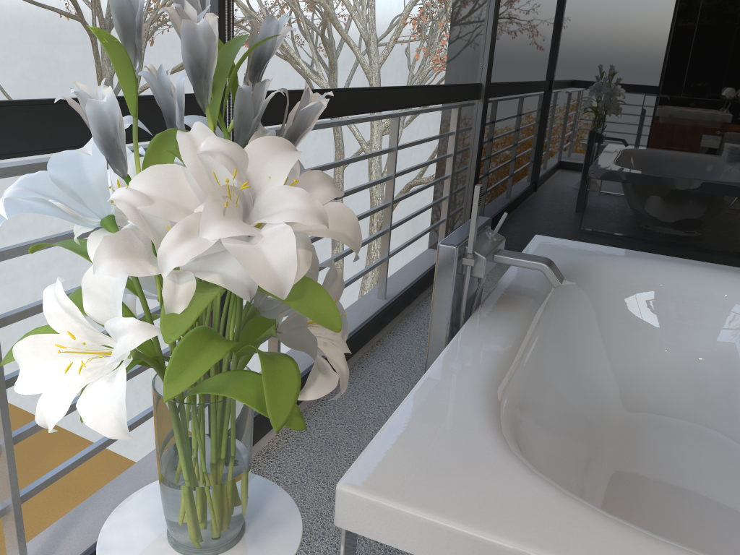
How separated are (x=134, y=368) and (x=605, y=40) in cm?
329

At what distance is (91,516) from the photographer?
11.7 feet

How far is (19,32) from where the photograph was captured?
7.58 ft

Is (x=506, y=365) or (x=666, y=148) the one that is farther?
(x=666, y=148)

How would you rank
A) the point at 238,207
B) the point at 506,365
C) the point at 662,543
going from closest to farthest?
the point at 238,207, the point at 662,543, the point at 506,365

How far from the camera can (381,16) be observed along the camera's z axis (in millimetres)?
3366

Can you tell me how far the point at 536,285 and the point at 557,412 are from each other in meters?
0.45

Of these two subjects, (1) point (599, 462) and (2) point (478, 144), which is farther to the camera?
(2) point (478, 144)

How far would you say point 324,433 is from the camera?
6.95 feet

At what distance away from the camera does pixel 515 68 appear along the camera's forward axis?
3.76 m

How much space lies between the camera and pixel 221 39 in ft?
4.84

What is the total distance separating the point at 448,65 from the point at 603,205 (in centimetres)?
271

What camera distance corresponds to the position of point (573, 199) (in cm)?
382

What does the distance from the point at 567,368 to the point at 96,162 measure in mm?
1746

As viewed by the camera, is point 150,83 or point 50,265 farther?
point 50,265

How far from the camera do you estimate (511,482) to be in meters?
1.12

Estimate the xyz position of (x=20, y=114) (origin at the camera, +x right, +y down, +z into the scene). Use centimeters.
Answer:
(-58, -26, 107)

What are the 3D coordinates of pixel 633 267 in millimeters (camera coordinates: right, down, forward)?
(1022, -13, 2487)

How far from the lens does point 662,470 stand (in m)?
2.00

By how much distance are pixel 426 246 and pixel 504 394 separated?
9.99 feet

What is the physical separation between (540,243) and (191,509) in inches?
80.0

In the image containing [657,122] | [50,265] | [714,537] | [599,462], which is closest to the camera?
[714,537]

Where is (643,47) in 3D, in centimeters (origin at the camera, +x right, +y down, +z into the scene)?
(148, -121, 346)
